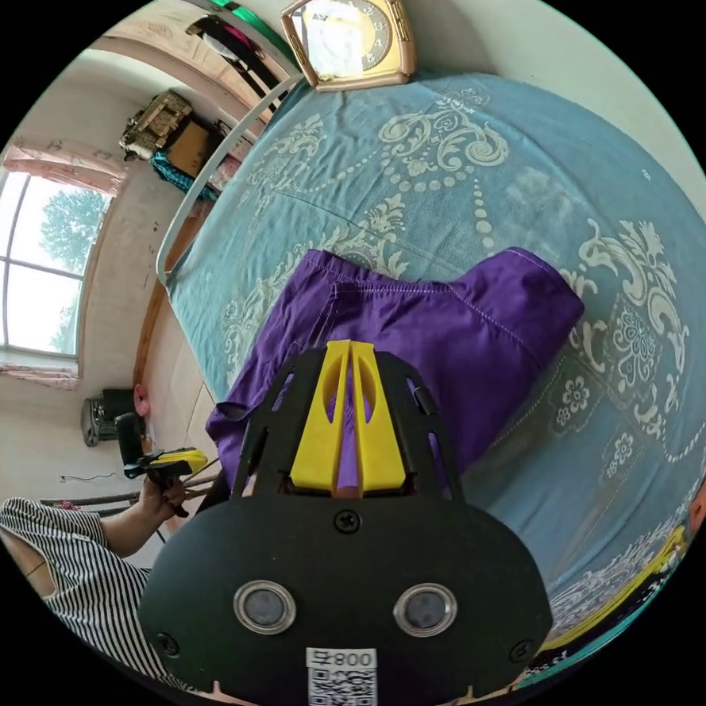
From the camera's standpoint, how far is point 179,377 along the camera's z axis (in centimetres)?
193.8

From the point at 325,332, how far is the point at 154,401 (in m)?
3.622

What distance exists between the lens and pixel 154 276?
220.7cm

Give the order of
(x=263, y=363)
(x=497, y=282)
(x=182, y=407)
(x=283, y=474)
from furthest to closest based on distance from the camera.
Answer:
1. (x=182, y=407)
2. (x=263, y=363)
3. (x=497, y=282)
4. (x=283, y=474)

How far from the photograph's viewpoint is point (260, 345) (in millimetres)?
375

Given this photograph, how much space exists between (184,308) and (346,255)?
586mm

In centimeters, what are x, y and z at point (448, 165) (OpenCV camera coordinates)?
(14.4, -27.9, 24.4)

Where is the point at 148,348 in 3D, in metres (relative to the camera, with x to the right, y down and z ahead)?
(-3.216, -0.072, 2.593)

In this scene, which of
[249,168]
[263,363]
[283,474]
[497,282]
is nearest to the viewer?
[283,474]

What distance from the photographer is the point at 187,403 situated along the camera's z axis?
1.812 metres

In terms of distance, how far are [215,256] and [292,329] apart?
1.368 feet

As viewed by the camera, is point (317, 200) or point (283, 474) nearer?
point (283, 474)

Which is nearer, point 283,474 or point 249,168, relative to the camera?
point 283,474

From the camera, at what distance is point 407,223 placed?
0.281 m

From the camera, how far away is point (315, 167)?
368mm

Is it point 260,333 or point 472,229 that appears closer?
point 472,229

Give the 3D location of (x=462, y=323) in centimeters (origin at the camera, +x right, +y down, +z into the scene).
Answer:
(10.3, -2.7, 19.3)

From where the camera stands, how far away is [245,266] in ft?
1.441

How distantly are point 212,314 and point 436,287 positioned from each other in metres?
0.525

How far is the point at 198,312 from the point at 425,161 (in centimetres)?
64.1

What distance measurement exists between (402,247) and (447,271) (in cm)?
7.2

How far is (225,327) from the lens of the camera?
0.462 m

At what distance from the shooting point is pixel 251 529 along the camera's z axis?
41mm
